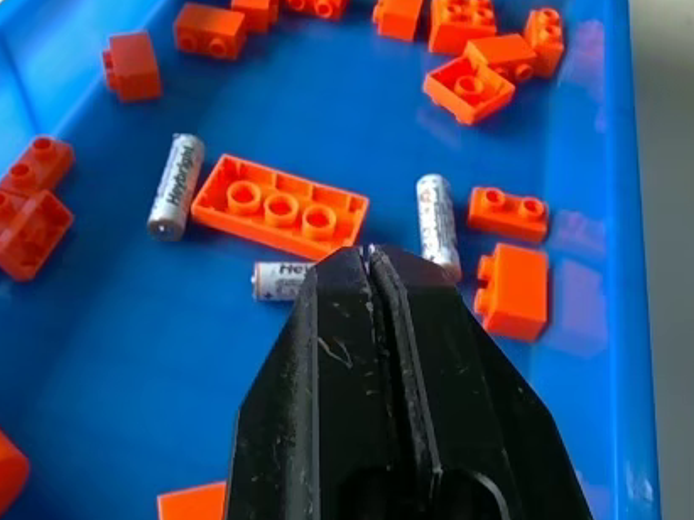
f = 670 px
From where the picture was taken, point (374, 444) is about 6.1 centimetres away.
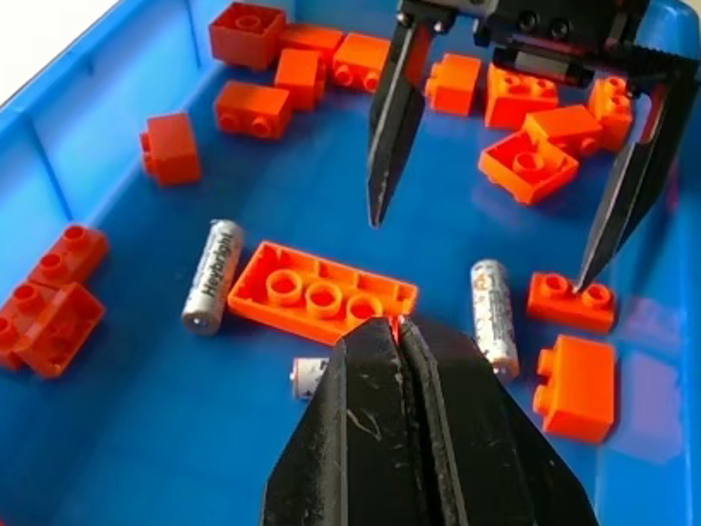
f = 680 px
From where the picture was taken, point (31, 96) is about 22.4 centimetres away.
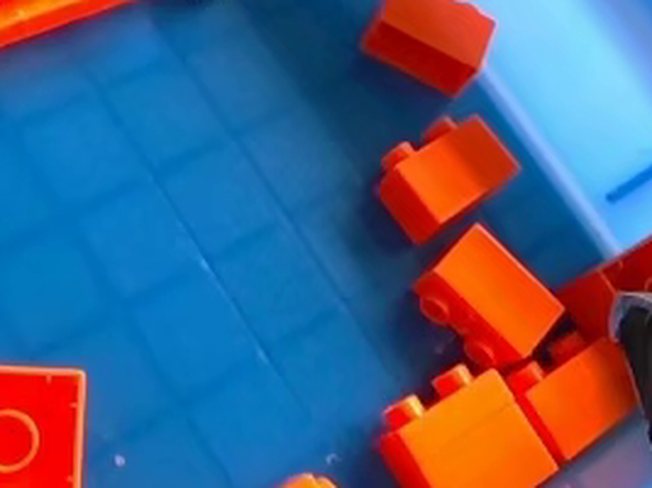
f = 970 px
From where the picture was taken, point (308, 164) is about 23.9 centimetres away.
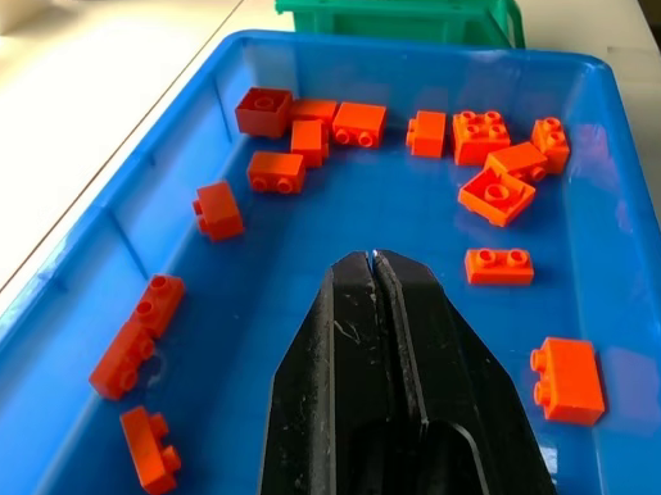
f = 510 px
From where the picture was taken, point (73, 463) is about 19.3 centimetres away.
